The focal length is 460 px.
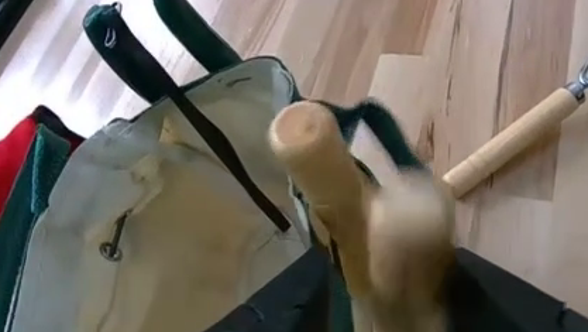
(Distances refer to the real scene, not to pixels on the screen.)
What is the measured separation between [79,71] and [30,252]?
1.064 ft

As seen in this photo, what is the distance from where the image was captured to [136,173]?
0.211 metres

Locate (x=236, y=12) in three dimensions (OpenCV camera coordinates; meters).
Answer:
(-0.051, -0.139, 0.433)

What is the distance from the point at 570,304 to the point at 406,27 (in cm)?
23.6

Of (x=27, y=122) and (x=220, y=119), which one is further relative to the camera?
(x=27, y=122)

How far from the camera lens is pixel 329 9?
1.313ft

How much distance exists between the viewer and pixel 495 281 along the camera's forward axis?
8.0 cm

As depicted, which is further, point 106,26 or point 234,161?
point 234,161

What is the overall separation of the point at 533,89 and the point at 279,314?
29.3cm

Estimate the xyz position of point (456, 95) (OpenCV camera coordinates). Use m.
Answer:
(0.116, -0.050, 0.318)

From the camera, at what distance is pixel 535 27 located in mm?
324

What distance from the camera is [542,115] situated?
26.4 cm

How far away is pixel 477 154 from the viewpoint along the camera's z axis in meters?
0.271

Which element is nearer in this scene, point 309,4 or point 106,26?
point 106,26

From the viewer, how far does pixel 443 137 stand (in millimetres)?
305

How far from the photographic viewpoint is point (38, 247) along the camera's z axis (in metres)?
0.179

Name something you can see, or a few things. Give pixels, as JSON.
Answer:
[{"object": "tilted wooden handle", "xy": [385, 293]}, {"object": "wire rake", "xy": [540, 115]}, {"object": "blurred wooden handle", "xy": [402, 242]}]

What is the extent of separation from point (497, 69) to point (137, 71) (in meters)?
0.247
